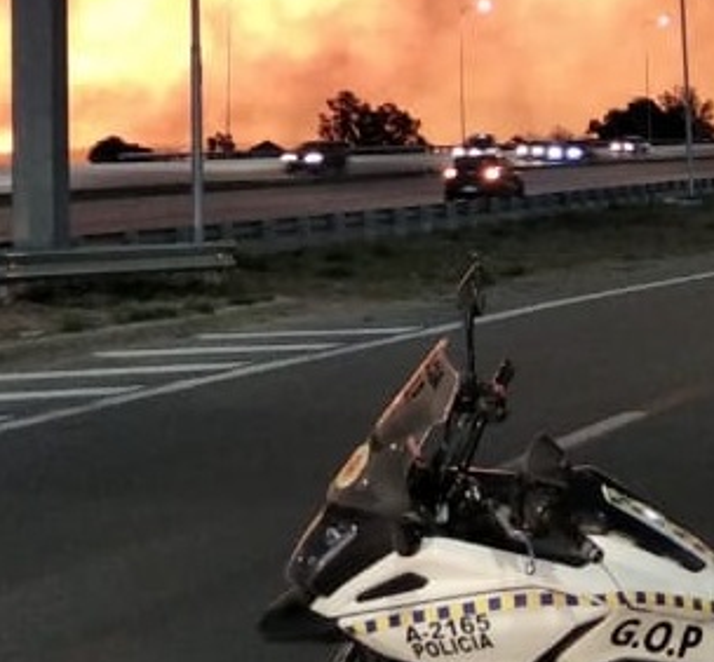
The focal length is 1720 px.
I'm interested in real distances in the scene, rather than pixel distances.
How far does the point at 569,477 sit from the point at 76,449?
747 cm

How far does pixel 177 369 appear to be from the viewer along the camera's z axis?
48.0 ft

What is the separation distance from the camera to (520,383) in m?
13.3

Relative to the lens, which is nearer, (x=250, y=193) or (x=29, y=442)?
(x=29, y=442)

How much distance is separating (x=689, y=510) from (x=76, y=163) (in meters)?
64.7

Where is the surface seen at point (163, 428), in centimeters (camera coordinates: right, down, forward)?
(-129, 64, 1152)

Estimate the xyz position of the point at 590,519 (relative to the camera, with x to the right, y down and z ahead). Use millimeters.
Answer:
(485, 390, 3641)

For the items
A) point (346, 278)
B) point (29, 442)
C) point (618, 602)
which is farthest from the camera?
point (346, 278)

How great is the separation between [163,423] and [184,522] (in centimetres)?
321

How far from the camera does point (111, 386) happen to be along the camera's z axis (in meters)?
13.7

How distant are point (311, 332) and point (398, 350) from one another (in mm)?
2111

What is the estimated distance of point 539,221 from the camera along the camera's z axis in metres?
38.9

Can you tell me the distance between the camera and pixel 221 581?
739cm

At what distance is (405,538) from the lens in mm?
3534

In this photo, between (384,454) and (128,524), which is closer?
(384,454)

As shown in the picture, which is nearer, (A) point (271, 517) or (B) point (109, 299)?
(A) point (271, 517)

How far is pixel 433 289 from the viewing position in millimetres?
23080

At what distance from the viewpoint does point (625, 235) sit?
117ft

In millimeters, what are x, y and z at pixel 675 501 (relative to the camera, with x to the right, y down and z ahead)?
(1604, 851, 8846)

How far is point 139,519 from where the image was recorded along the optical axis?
8648 millimetres

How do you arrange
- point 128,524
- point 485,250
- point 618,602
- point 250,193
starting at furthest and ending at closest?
point 250,193 → point 485,250 → point 128,524 → point 618,602

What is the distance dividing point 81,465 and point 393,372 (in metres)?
4.57

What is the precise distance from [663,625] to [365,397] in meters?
9.14
